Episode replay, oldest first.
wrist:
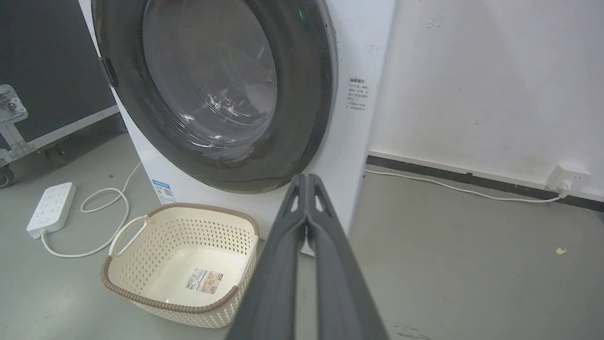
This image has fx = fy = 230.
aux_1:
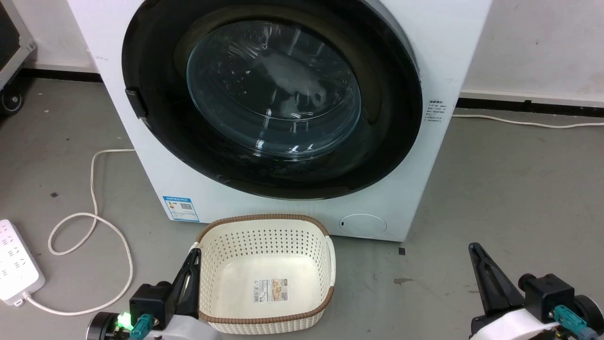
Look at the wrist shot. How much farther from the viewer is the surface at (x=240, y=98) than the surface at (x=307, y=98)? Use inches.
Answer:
Close to 5.7 in.
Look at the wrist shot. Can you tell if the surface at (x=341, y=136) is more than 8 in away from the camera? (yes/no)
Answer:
yes
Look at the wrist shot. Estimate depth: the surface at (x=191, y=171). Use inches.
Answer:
The surface at (x=191, y=171) sits about 21.3 in away.
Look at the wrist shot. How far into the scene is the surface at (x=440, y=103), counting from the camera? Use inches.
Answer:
Somewhere near 31.1 in.
